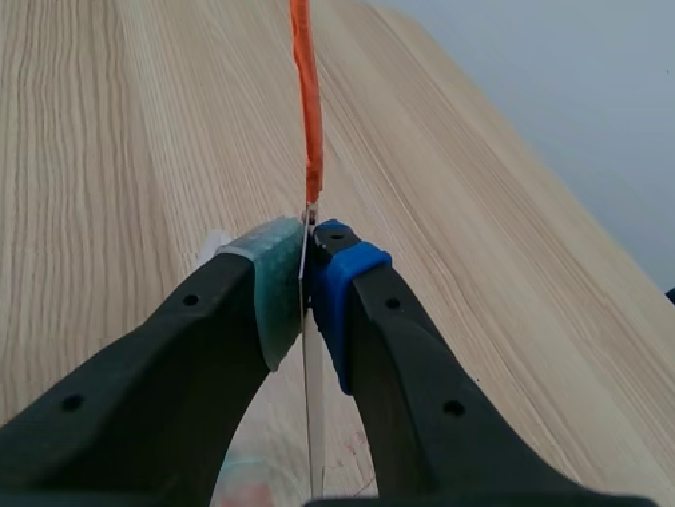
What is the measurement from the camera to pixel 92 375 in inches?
2.72

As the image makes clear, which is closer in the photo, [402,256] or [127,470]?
[127,470]

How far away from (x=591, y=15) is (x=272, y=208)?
2.257 feet

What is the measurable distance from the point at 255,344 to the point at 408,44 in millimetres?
593

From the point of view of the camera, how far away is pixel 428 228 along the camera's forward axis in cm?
38.2

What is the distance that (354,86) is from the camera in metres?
0.496

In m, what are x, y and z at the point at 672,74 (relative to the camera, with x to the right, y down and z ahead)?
(0.510, -0.272, 0.756)

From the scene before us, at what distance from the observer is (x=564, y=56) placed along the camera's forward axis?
2.649ft

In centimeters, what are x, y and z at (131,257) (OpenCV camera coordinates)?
(-10.6, 0.2, 27.4)

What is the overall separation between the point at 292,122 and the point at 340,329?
33.3cm

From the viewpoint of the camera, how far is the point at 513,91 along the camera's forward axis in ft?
2.860

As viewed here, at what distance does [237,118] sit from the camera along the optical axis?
1.279 ft

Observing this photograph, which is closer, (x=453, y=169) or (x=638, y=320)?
(x=638, y=320)

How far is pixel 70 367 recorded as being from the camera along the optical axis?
22.6 cm

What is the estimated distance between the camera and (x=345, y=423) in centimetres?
23.7

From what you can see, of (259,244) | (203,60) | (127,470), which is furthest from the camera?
(203,60)

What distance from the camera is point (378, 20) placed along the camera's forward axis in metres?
0.643

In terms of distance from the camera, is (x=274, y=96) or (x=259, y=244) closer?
(x=259, y=244)

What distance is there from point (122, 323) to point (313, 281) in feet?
0.531

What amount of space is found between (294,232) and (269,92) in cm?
34.2

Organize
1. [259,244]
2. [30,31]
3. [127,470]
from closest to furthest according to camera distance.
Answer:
[127,470]
[259,244]
[30,31]

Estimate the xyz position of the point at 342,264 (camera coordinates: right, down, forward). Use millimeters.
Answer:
(1, 2, 101)

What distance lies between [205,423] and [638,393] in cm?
34.1
